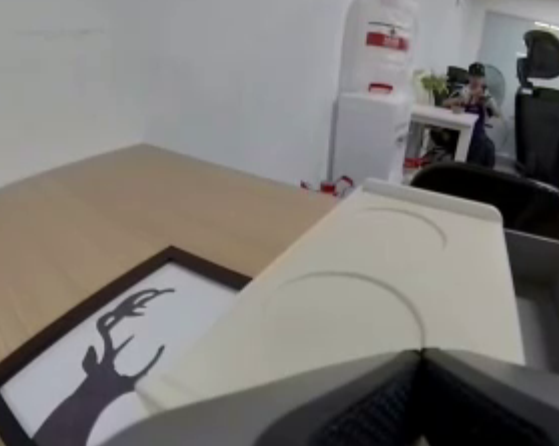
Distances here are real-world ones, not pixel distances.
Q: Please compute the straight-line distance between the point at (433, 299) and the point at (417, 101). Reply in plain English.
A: Straight-line distance, the point at (433, 299) to the point at (417, 101): 246.3 cm.
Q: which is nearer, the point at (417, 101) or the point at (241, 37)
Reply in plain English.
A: Of the point at (241, 37) and the point at (417, 101), the one nearer the lens is the point at (241, 37).
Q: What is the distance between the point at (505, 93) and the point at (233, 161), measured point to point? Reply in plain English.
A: The 3D distance between the point at (505, 93) and the point at (233, 161) comes to 440.6 cm.
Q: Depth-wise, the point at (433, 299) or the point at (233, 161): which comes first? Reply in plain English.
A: Of the two, the point at (433, 299) and the point at (233, 161), the one nearest the camera is the point at (433, 299).
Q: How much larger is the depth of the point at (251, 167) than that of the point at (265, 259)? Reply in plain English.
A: Taking the point at (265, 259) as the reference, the point at (251, 167) is farther away by 69.4 cm.
